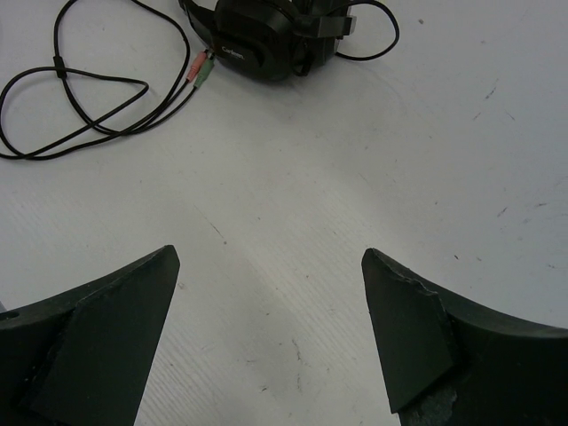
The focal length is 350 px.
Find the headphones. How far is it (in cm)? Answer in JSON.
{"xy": [266, 40], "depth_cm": 28.3}
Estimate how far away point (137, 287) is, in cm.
11.0
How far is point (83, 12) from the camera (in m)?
0.34
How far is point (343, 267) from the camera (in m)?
0.29
